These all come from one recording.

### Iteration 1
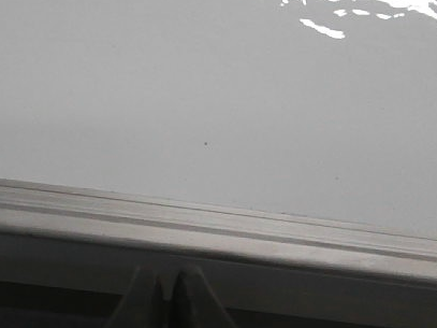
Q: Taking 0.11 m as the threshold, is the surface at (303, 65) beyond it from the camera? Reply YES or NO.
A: YES
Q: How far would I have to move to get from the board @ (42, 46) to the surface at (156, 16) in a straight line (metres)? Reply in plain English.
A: About 0.047 m apart.
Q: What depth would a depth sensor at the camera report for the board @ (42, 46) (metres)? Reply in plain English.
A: 0.203 m.
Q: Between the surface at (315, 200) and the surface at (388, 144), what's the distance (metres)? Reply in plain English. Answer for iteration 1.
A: Best guess: 0.037 m.

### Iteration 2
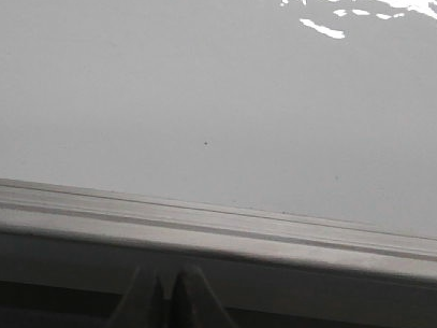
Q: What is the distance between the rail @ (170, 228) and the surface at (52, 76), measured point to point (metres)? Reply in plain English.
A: roughly 0.076 m
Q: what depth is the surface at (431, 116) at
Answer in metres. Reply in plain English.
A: Roughly 0.222 m from the viewpoint.
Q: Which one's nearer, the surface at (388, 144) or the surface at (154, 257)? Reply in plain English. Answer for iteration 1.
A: I'd say the surface at (154, 257).
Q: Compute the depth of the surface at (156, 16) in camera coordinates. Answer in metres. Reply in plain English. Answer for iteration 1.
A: Close to 0.209 m.
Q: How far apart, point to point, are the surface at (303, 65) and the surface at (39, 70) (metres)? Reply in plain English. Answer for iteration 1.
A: About 0.105 m.
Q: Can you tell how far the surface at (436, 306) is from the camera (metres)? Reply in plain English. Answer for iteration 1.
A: 0.210 m or so.
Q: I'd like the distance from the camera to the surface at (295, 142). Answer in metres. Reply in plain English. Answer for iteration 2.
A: The depth is 0.214 m.
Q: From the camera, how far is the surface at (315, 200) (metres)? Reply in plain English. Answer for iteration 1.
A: Maybe 0.214 m.
